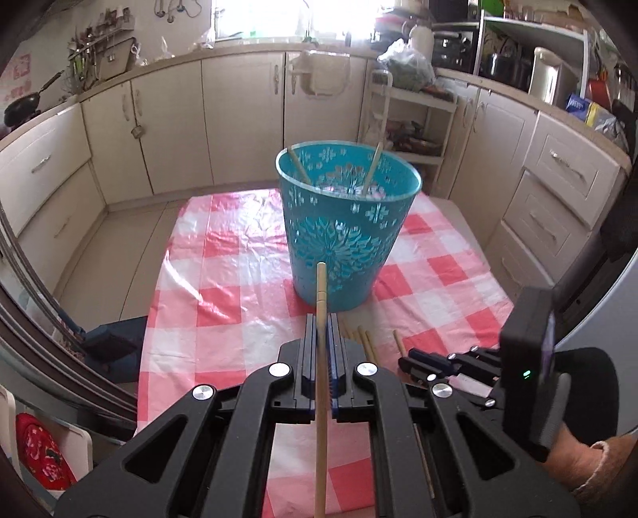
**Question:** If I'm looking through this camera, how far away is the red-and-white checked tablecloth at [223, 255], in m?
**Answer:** Somewhere near 0.375m.

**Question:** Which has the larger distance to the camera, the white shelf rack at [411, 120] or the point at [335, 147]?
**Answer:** The white shelf rack at [411, 120] is further away.

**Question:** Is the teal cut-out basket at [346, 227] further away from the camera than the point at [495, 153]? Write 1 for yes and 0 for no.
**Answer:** 0

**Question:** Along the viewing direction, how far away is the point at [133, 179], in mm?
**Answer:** 1106mm, roughly.

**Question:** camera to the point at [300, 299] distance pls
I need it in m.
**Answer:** I'd say 0.330m.

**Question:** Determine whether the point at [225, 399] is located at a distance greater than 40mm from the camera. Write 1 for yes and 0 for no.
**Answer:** 1

